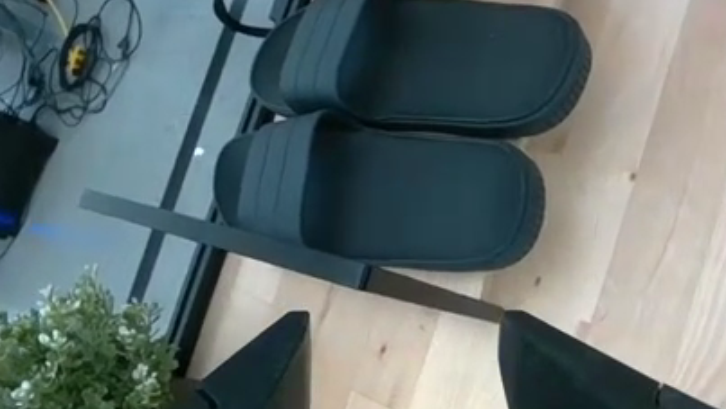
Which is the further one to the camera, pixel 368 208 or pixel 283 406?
pixel 368 208

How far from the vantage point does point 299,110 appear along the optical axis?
373 millimetres

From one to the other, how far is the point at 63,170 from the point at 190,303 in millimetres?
2003

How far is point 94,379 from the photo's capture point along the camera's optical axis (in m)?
0.33

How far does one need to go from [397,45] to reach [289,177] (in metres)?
0.11

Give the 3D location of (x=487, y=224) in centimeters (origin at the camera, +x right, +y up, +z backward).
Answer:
(6.6, -1.1, -31.5)

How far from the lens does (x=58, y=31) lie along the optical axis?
97.20 inches

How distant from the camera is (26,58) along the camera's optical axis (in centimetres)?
244.7

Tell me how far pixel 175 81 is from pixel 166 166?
0.993ft

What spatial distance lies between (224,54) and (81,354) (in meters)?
1.67

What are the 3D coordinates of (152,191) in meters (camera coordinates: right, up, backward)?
(-0.693, 0.041, -1.900)

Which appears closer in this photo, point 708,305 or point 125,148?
point 708,305

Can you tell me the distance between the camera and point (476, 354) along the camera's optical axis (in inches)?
14.63

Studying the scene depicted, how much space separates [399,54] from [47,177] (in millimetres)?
2271

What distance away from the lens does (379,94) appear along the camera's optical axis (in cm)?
37.3

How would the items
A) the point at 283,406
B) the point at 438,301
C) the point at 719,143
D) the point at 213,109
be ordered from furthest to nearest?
the point at 213,109 → the point at 719,143 → the point at 438,301 → the point at 283,406

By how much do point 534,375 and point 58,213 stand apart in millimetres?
2386

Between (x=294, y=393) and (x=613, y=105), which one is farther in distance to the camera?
(x=613, y=105)

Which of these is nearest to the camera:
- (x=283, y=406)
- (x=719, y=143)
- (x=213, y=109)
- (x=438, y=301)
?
(x=283, y=406)

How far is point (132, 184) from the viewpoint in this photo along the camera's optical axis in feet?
6.46

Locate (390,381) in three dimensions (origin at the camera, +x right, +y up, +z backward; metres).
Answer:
(0.018, -0.121, -0.397)

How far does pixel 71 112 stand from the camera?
2284mm

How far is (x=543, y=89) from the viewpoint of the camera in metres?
0.32
